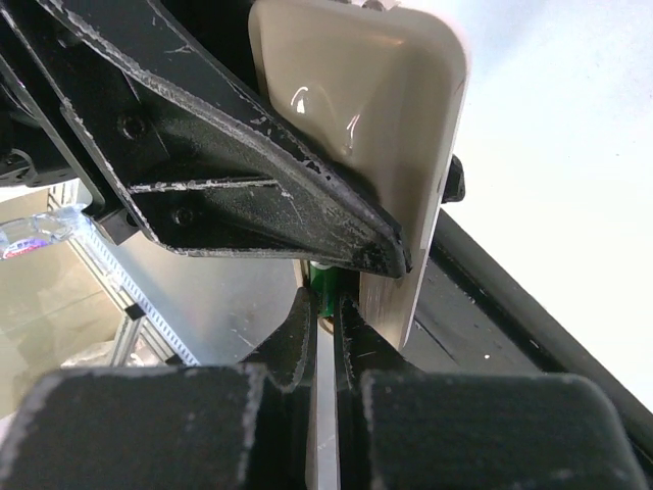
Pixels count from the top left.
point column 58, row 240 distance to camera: 0.679 metres
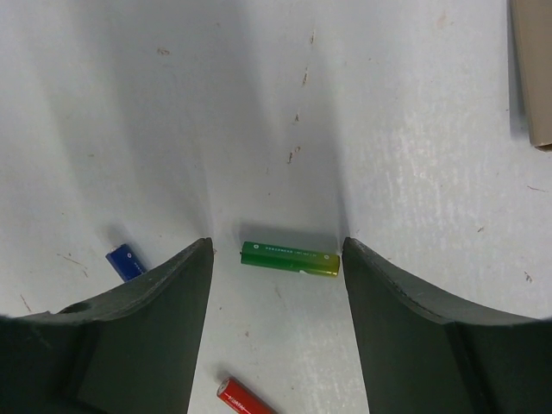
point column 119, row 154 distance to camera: 0.146 metres
